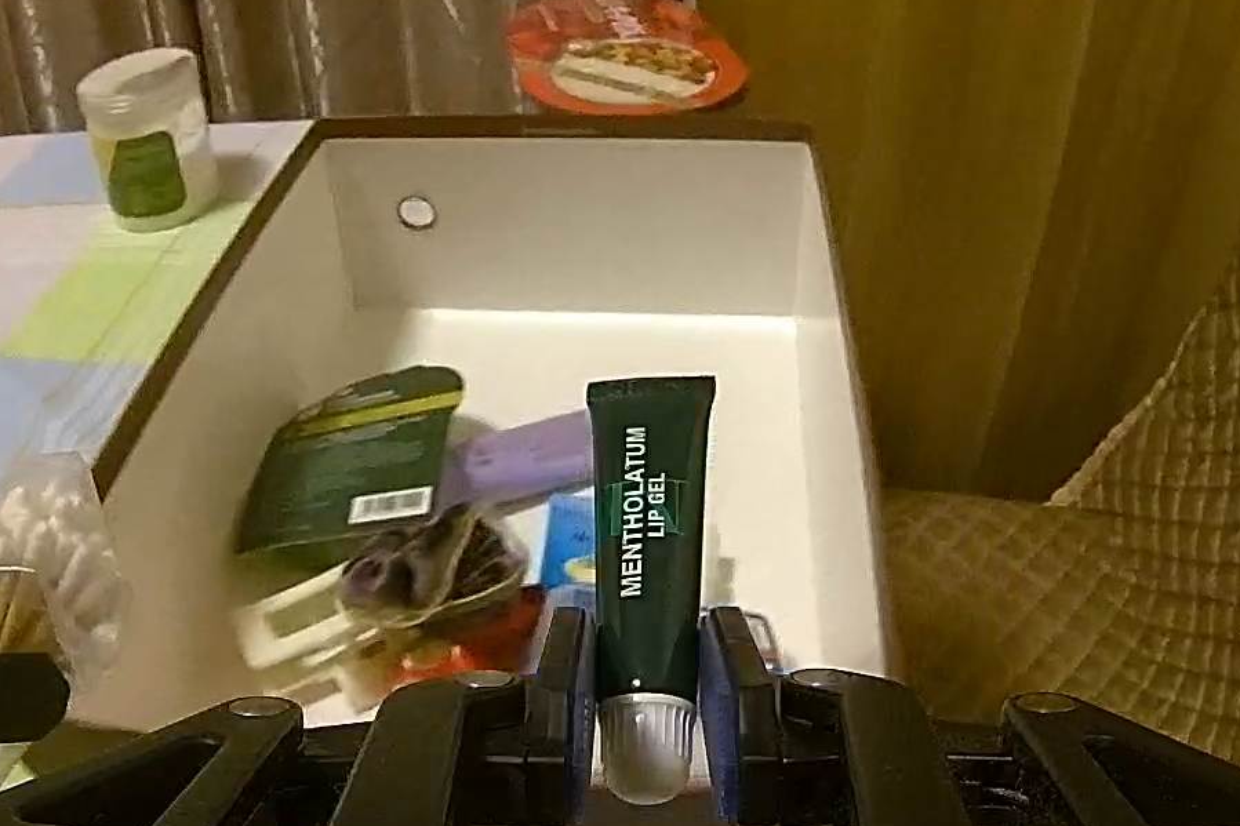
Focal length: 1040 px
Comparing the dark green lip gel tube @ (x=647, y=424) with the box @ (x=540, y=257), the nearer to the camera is the dark green lip gel tube.
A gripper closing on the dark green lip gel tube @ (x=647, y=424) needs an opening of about 1.4 cm.
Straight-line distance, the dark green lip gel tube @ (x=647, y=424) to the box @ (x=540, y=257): 37.1 cm.
